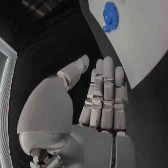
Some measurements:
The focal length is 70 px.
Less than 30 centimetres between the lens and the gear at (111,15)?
yes

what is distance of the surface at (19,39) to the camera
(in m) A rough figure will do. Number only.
1.00

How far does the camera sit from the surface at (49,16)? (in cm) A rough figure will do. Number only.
100

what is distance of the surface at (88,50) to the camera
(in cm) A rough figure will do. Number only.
87

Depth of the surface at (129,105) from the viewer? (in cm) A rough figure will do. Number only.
21

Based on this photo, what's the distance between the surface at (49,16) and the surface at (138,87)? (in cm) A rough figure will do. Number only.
155

